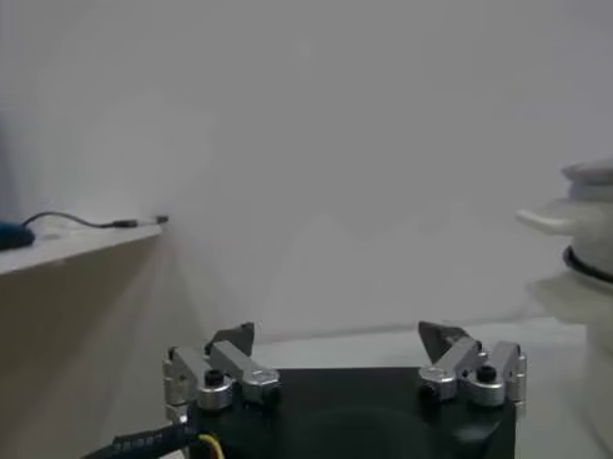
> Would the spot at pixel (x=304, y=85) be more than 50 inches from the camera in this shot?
no
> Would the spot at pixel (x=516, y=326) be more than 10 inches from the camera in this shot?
yes
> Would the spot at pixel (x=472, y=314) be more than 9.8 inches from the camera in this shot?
yes
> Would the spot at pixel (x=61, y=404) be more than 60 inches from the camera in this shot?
no
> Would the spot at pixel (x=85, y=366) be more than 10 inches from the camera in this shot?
yes
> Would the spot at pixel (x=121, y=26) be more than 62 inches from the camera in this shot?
no
